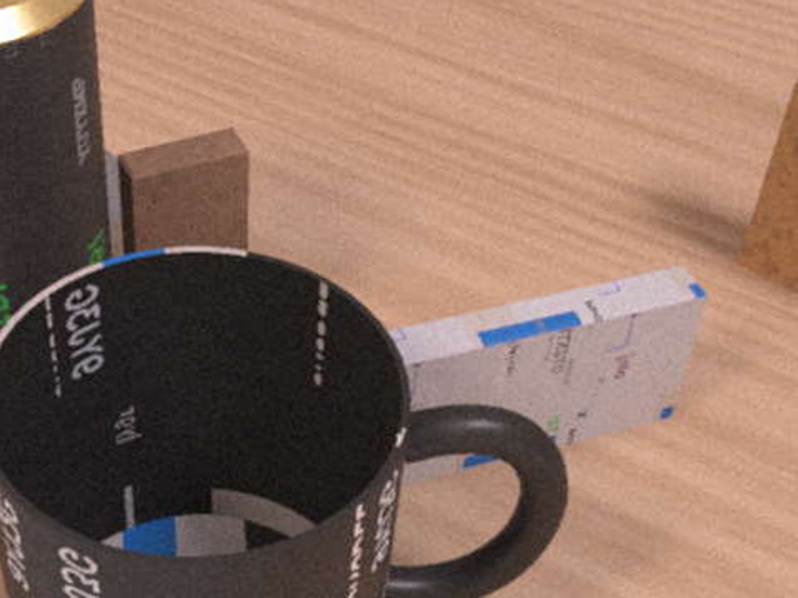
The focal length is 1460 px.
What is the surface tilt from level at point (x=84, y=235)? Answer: 90°
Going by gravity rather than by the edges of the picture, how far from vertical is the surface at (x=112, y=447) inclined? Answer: 1°
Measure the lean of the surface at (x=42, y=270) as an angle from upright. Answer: 0°
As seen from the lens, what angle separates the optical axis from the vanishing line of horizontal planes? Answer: 42°
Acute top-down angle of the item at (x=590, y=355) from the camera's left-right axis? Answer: 22°
